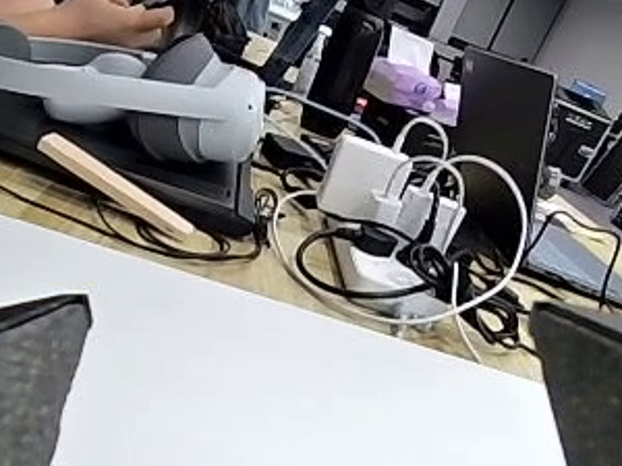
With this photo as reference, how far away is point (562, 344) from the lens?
89 mm

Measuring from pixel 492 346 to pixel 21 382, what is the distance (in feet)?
1.654

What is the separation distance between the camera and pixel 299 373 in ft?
1.217

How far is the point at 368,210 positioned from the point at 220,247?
16.6 cm

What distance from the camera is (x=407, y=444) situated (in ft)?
1.134

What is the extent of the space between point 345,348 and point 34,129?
313 mm

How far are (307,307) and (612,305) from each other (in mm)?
509

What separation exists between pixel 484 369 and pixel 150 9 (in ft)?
1.900

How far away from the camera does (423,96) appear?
1201 mm

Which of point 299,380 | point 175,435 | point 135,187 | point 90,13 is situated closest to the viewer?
point 175,435

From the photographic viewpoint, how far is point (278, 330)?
0.410 metres

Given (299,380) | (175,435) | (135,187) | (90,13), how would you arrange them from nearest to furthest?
(175,435) → (299,380) → (135,187) → (90,13)

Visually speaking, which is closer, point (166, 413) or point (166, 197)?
point (166, 413)

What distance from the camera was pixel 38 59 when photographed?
62.2 cm

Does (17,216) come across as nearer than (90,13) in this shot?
Yes

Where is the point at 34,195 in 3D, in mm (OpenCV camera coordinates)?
(-202, -26, 465)

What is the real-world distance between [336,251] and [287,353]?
0.214 metres

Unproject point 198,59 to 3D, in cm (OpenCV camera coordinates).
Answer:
(-9.7, -14.7, 55.7)

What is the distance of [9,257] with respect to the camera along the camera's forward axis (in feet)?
1.202

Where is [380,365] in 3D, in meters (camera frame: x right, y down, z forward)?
(0.047, 0.090, 0.416)

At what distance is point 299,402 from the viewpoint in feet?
1.127

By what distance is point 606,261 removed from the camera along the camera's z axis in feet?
3.308
